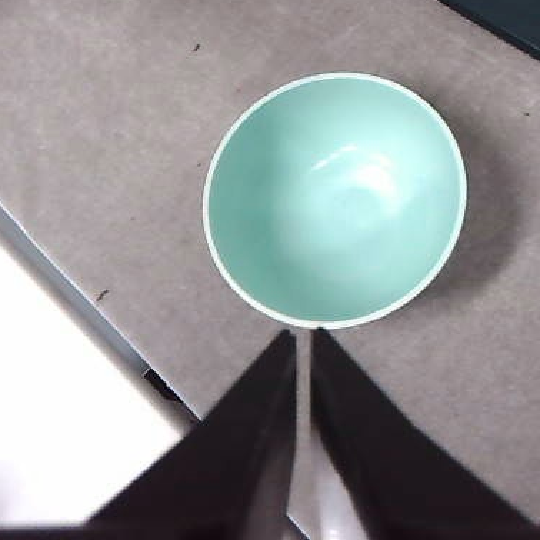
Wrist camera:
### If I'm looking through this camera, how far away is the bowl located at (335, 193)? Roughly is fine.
It's 34 cm away.

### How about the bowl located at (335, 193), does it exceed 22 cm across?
No

